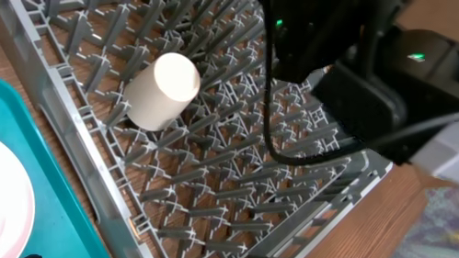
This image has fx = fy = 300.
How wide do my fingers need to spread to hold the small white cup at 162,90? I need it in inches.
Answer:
Close to 2.4in.
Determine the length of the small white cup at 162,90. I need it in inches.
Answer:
About 4.0in, I think.
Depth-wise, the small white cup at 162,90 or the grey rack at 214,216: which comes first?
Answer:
The small white cup is closer.
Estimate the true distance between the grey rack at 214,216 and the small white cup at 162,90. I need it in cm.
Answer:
Around 17.9cm, point to point.
